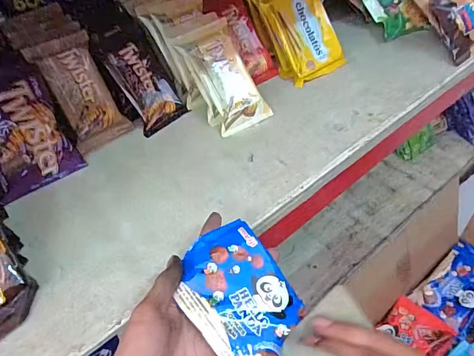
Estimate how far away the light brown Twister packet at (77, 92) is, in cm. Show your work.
Edge pixels: (51, 40), (106, 143)
True size ≈ 15.2 cm
Size in the image = √((106 - 51)² + (143 - 40)²) = 117 px
Focal length ≈ 390 px
Distance from the camera = focal length · true size / size in the image = 390 · 15.2 / 117 = 50.7 cm
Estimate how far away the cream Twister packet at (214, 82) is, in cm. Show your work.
Edge pixels: (195, 18), (246, 128)
True size ≈ 16.1 cm
Size in the image = √((246 - 195)² + (128 - 18)²) = 121 px
Distance from the camera = focal length · true size / size in the image = 390 · 16.1 / 121 = 51.9 cm
